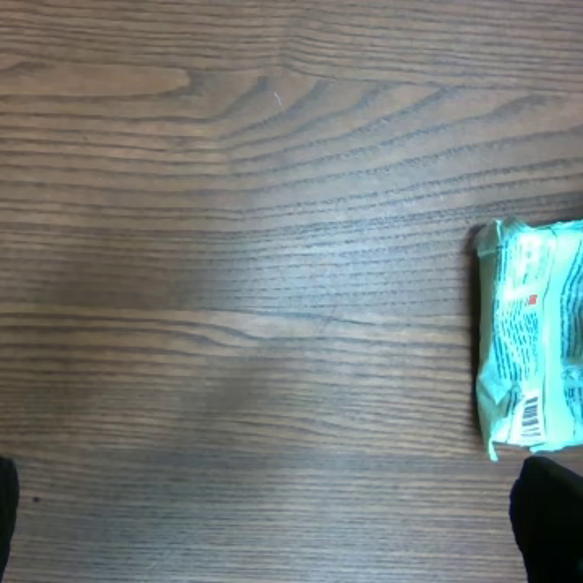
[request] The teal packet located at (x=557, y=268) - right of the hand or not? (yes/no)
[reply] yes
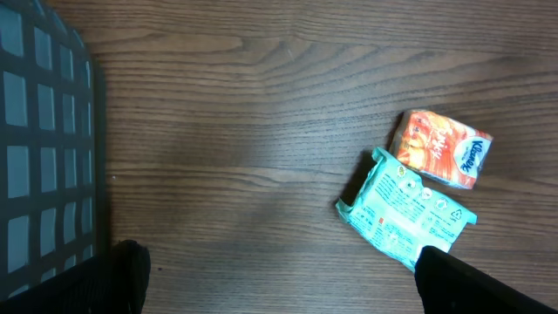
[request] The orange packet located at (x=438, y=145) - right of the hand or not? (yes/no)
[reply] yes
